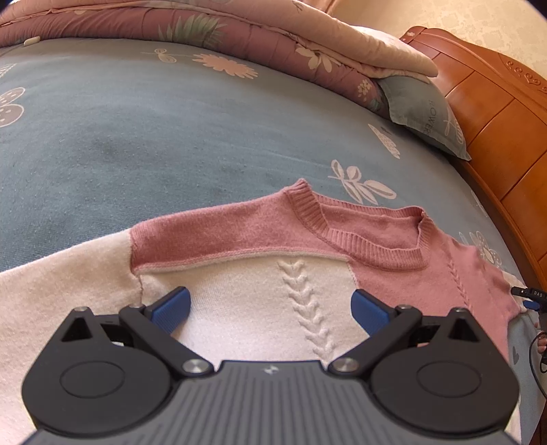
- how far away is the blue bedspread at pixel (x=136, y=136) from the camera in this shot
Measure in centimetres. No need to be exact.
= 21
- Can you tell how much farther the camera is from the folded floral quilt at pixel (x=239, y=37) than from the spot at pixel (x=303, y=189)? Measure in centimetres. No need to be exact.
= 28
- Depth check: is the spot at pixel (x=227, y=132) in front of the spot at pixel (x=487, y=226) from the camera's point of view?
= Yes.
